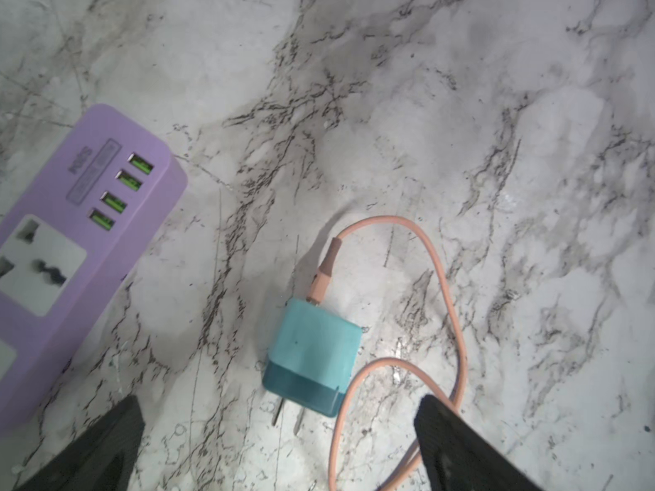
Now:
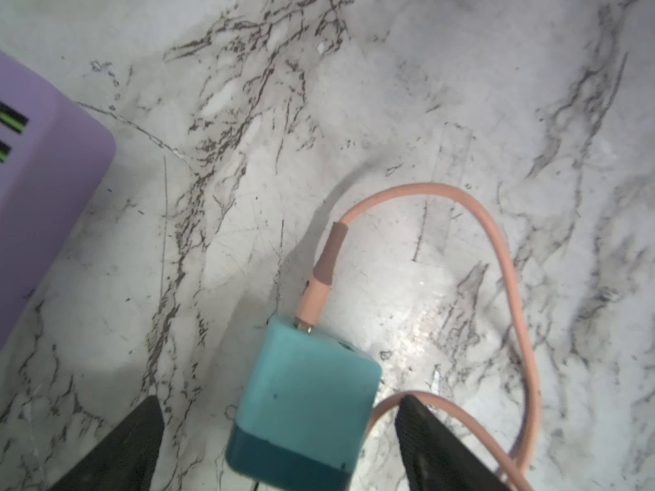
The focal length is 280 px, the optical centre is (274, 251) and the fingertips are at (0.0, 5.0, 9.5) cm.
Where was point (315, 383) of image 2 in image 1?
[321, 336]
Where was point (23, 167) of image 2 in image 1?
[149, 195]
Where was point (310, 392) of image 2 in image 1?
[318, 341]
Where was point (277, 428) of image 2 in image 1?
[297, 362]
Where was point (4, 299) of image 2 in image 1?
[115, 278]
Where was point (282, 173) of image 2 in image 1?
[298, 204]
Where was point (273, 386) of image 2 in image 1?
[294, 336]
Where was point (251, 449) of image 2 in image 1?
[279, 375]
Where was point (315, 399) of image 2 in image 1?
[321, 345]
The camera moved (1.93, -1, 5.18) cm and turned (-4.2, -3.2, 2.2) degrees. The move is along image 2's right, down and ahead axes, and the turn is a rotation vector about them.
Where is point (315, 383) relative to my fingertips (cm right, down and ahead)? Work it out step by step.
Match in image 1: (321, 336)
Lens distortion: small
Without the rotation = (321, 336) rotated by (4.2, 3.2, -2.2) degrees = (339, 313)
Parallax in y = 313 − 383 = -70 px
Pixels from centre = 313 − 251 = 62 px
Depth = (focal length × move down − pixels from centre × move ahead) / parallax = (280 × (-1) − 62 × 5.18) / (-70) = (-280 − 321.16) / (-70) = -601.16 / (-70) = 8.6 cm
Right of the camera ≈ 1.3 cm
Down from the camera ≈ 3.8 cm
From the fingertips = (right, down, depth) − fingertips = (1.3, 3.8, 8.6) − (0.0, 5.0, 9.5) = (1.3, -1.2, -0.9) cm
Is that point where the fingertips would close? maybe
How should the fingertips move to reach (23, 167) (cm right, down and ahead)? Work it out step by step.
Match in image 1: (149, 195)
Lens distortion: small
Without the rotation = (149, 195) rotated by (4.2, 3.2, -2.2) degrees = (163, 179)
Parallax in x = 163 − 23 = 140 px
Pixels from centre = 163 − 274 = -111 px
Depth = (focal length × move right − pixels from centre × move ahead) / parallax = (280 × 1.93 − (-111) × 5.18) / 140 = (540.4 − (-574.98)) / 140 = 1115.38 / 140 = 8.0 cm
Right of the camera ≈ -7.2 cm
Down from the camera ≈ -2.2 cm
From the fingertips = (right, down, depth) − fingertips = (-7.2, -2.2, 8.0) − (0.0, 5.0, 9.5) = (-7.2, -7.2, -1.5) cm
Is that point where the fingertips would close? no
